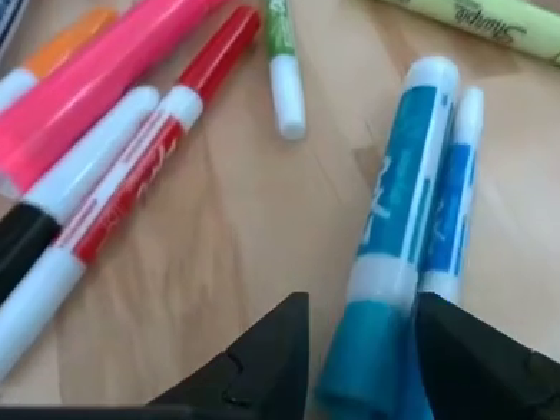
Relative to the gripper, the thinner blue marker at [449, 218] is on the right.
Shifting the thinner blue marker at [449, 218] onto where the thick blue marker at [385, 245] is means going, along the camera's axes, 2cm to the left, 1cm down and 1cm back.
